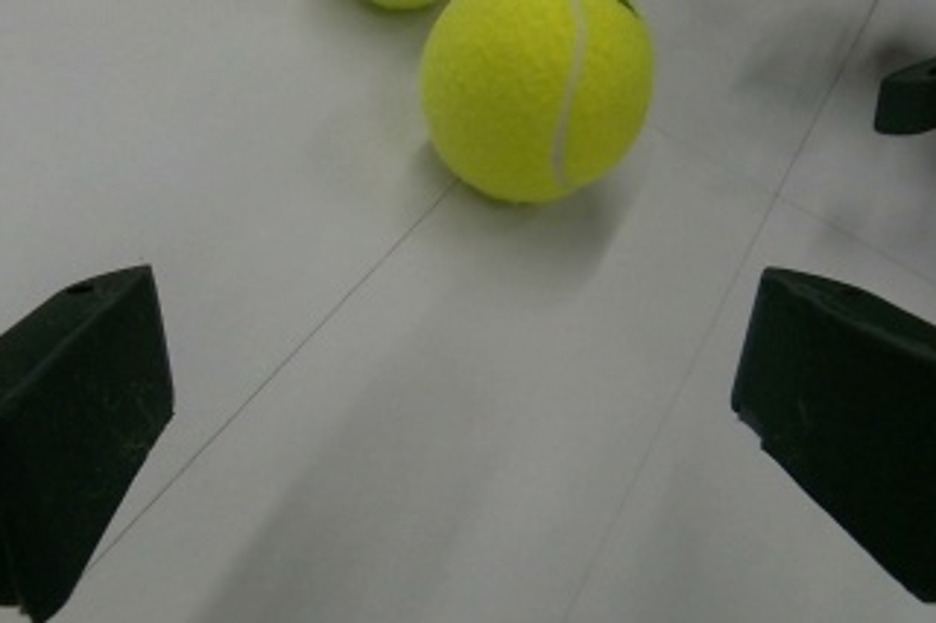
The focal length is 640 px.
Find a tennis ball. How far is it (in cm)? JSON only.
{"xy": [533, 65], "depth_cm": 15.6}
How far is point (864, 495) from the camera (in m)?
0.074
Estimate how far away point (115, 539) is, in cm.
14.0
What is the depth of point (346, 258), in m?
0.186
